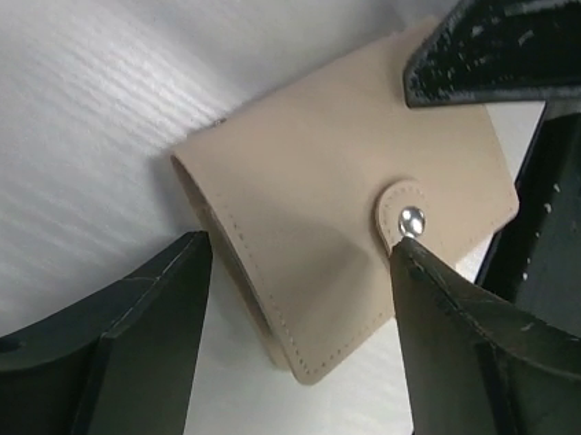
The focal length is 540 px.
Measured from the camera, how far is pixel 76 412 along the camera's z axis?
6.7 cm

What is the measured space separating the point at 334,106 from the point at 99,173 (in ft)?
0.225

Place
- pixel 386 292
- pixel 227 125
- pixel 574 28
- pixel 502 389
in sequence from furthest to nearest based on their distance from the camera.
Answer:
pixel 386 292 → pixel 227 125 → pixel 574 28 → pixel 502 389

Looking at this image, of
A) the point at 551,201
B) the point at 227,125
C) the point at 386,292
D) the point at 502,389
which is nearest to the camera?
the point at 502,389

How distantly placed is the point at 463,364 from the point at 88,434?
0.055 m

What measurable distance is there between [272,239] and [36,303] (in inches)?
2.42

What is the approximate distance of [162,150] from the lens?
0.486 ft

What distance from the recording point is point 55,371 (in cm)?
6.1

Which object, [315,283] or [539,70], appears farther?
[315,283]

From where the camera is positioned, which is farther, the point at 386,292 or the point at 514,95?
the point at 386,292

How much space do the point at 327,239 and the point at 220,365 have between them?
0.158 feet

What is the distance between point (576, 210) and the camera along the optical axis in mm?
233

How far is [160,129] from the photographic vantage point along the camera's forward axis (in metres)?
0.148

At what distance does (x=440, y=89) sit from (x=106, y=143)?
0.094m

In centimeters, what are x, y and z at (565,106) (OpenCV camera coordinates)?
(12.5, -5.1, 23.9)

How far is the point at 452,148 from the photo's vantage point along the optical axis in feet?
0.580

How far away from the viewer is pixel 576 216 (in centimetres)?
23.3

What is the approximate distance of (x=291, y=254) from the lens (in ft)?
0.489

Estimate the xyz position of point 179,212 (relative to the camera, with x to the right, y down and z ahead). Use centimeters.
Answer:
(-3.1, -0.2, 15.1)

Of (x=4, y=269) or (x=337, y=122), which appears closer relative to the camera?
(x=4, y=269)

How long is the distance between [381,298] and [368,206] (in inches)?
1.12

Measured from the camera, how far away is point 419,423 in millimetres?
114

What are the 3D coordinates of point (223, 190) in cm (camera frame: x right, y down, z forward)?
(-1.8, -0.7, 14.1)
